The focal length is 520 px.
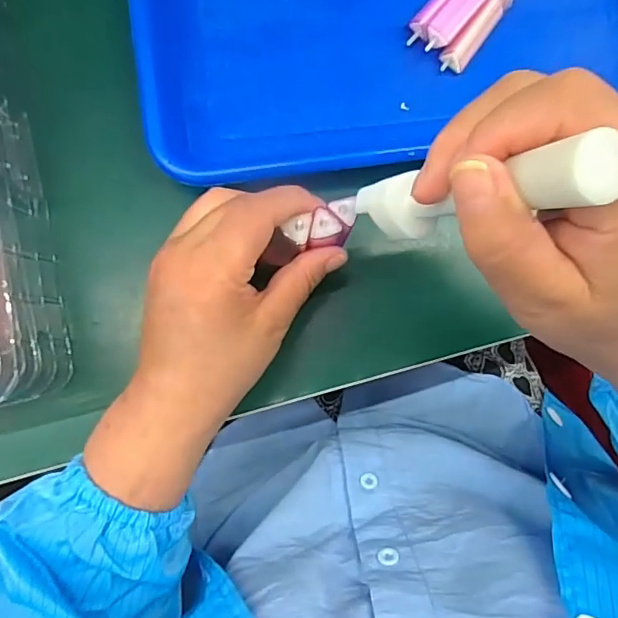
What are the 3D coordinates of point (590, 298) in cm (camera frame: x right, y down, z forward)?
(9.3, -0.3, 16.5)

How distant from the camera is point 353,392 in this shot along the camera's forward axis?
48.0 cm

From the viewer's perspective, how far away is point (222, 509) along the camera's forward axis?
0.421 m

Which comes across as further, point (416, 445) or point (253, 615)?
point (416, 445)

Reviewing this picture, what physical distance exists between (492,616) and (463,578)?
1.11 inches

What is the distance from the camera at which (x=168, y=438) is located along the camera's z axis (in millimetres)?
255

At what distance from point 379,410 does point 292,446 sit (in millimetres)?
87

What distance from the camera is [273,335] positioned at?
262 millimetres

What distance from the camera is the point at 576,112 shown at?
0.142 metres

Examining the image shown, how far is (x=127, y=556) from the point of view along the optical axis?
0.850ft

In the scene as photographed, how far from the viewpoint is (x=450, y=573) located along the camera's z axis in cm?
26.9

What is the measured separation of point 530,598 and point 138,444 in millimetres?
205

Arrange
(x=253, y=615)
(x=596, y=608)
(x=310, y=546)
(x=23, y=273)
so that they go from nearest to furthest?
(x=596, y=608)
(x=253, y=615)
(x=23, y=273)
(x=310, y=546)

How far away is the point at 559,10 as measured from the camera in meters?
0.340

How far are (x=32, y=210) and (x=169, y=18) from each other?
0.135 meters

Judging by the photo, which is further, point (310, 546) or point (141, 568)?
point (310, 546)

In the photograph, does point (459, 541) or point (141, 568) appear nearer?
point (141, 568)

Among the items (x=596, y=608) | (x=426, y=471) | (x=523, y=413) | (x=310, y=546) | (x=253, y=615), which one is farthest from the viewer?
(x=523, y=413)

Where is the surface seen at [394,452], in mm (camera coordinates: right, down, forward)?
(65, 109, 379)

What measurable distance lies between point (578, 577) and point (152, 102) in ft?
1.096

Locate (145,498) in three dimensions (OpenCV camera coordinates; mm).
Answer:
(-81, 97, 261)

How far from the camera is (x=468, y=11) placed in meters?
0.318

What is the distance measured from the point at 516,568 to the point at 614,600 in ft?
0.153
